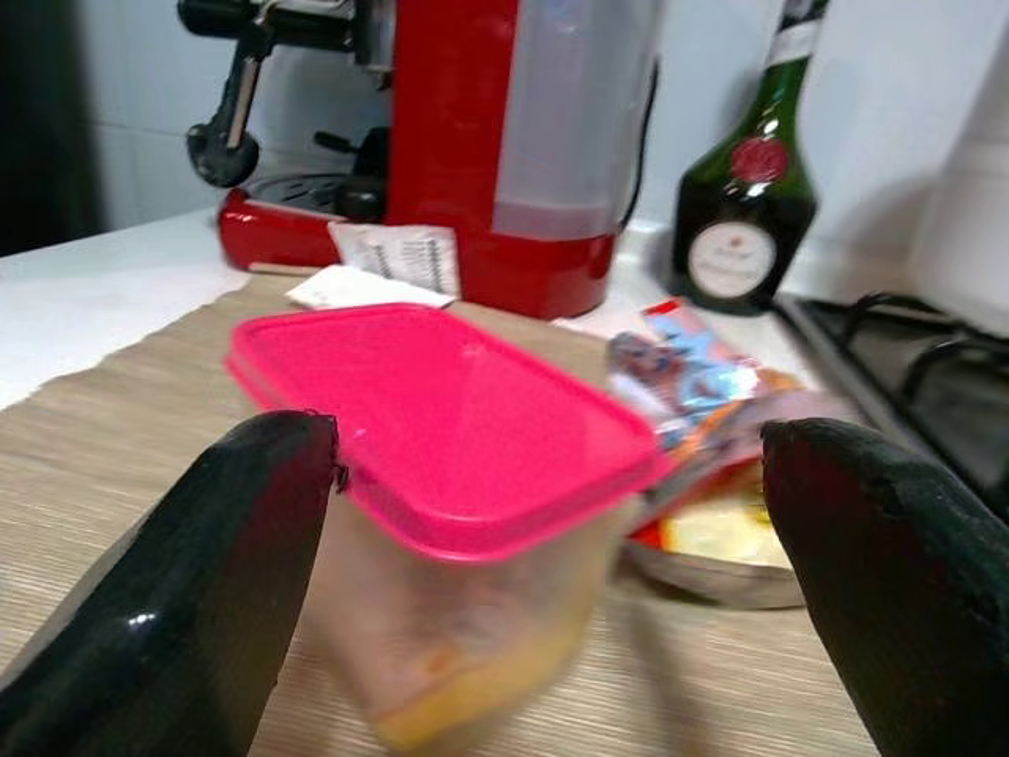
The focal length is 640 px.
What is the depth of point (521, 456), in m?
0.124
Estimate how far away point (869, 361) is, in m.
0.375
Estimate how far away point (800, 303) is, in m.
0.478
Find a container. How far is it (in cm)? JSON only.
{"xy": [459, 425], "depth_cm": 13.2}
